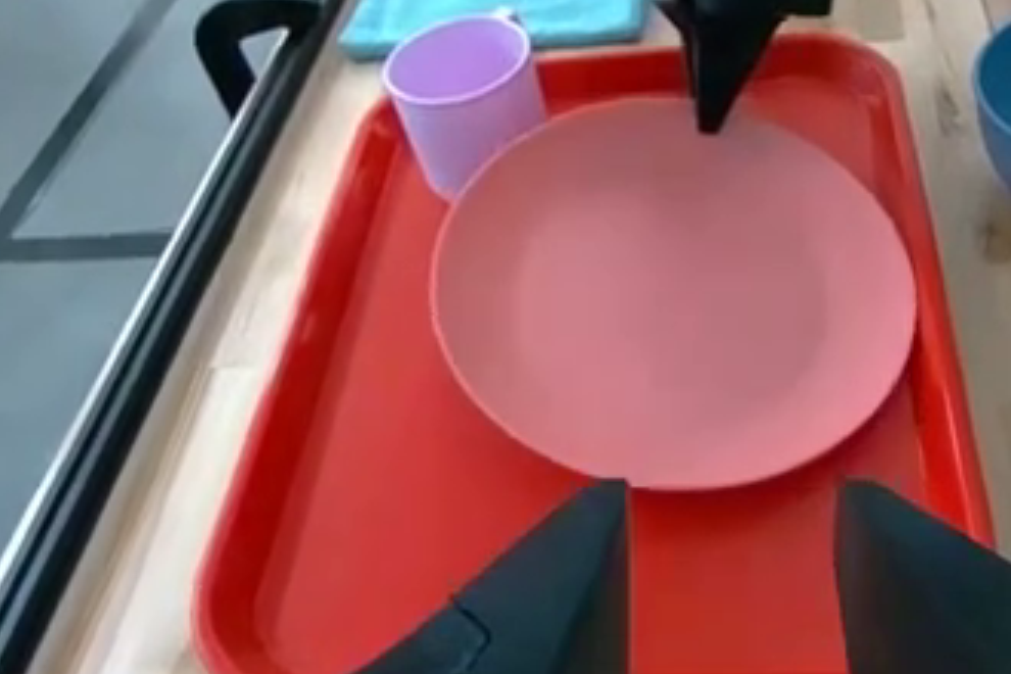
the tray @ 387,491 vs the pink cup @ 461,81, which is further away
The pink cup

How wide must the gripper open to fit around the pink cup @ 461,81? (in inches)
3.4 in

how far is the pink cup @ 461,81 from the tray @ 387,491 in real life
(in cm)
27.6 cm

